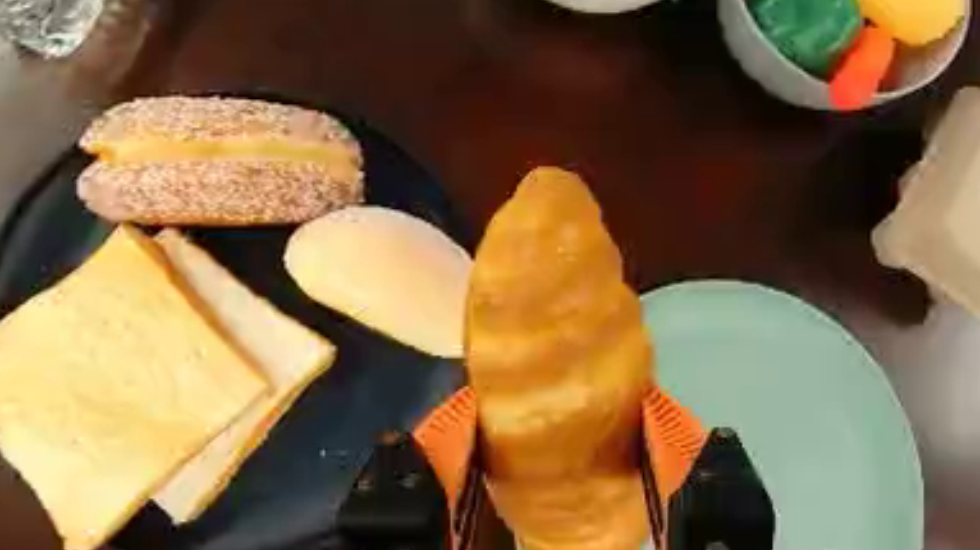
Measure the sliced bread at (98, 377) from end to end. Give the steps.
Real size ≈ 10.8 cm
Opposite edges: (33, 299), (175, 470)
Apparent size = √((175 − 33)² + (470 − 299)²) = 222 px
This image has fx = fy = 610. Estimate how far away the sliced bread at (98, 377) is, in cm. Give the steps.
Depth = focal length × real size ÷ apparent size = 610 × 10.8 ÷ 222 = 29.7 cm
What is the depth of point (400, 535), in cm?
12.4
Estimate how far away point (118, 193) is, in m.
0.296
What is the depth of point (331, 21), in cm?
38.2
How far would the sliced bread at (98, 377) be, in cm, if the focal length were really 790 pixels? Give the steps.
Depth = focal length × real size ÷ apparent size = 790 × 10.8 ÷ 222 = 38.4 cm
